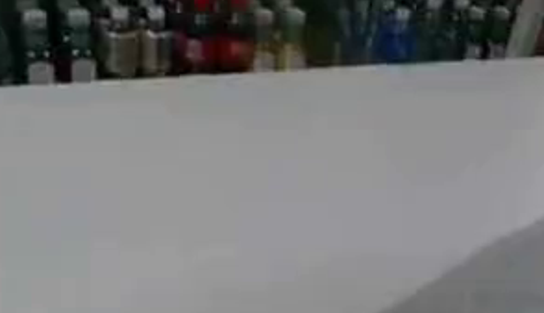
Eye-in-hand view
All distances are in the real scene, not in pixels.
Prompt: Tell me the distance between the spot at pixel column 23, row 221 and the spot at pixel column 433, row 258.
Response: about 194 mm

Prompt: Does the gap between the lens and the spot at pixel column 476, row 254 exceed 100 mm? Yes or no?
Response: yes

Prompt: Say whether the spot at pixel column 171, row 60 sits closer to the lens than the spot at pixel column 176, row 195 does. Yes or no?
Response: no

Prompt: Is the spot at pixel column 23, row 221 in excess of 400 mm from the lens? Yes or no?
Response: no

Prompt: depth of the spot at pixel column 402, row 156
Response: about 374 mm

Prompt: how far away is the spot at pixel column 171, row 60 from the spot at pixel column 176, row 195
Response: about 945 mm

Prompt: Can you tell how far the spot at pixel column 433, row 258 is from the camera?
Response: about 292 mm

